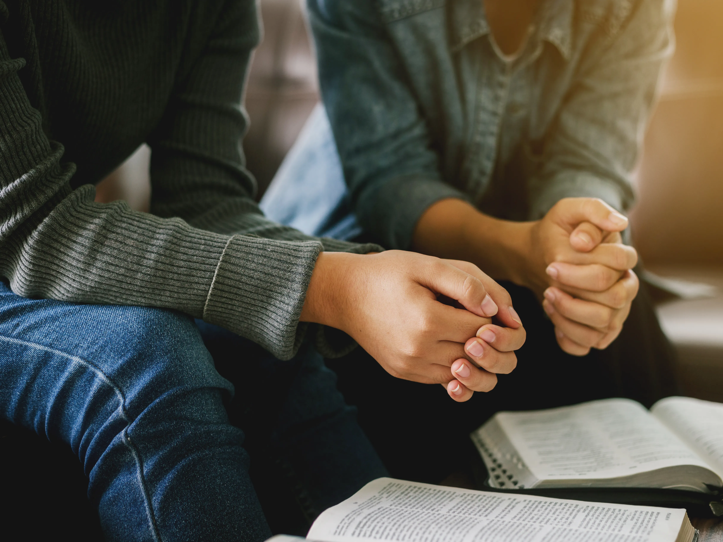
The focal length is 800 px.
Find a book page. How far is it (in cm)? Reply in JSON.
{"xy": [594, 441], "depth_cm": 67.2}
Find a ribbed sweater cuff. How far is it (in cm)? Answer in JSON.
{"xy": [263, 291], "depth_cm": 56.6}
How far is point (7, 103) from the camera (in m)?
0.55
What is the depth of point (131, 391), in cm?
51.8
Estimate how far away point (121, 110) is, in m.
0.68
